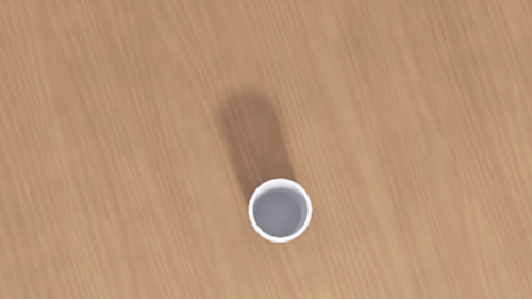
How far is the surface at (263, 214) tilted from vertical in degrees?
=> 90°
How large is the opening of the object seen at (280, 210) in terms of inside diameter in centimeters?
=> 4 centimeters
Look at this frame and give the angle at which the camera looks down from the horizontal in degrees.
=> 83°
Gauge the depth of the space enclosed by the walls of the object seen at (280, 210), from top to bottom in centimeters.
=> 7 centimeters
